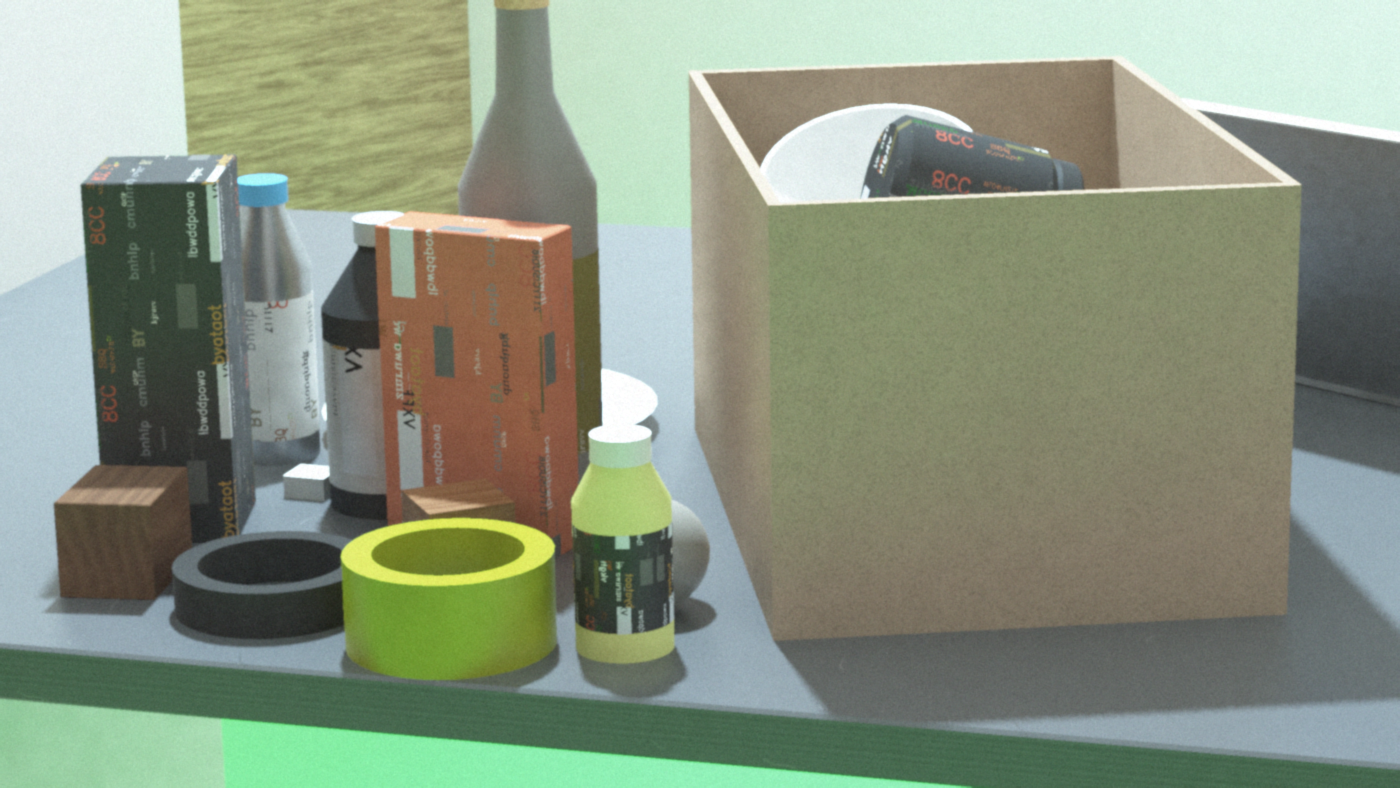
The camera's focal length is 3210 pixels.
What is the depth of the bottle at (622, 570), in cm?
155.8
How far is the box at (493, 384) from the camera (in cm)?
176.3
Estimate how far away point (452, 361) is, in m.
1.703
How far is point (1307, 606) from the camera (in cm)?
162.5
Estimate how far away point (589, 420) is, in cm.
176.7
